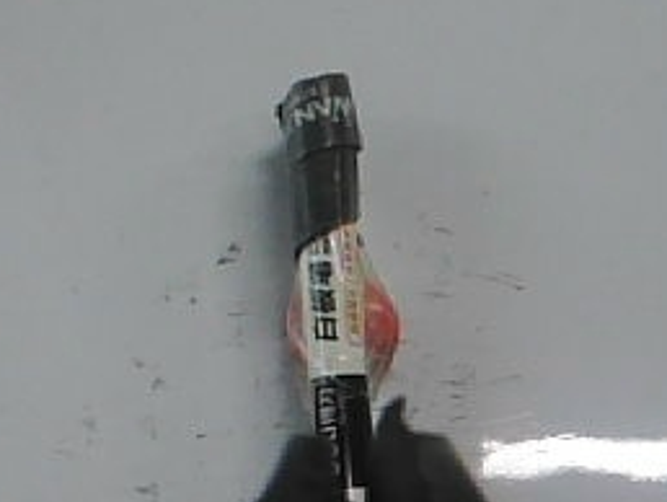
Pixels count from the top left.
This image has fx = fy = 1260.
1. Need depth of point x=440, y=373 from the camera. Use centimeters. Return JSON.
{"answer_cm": 34.4}
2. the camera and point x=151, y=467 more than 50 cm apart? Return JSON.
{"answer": false}
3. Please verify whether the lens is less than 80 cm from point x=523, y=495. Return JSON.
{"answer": true}
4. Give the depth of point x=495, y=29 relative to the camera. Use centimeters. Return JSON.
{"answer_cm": 36.4}
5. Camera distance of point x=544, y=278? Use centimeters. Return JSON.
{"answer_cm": 34.8}
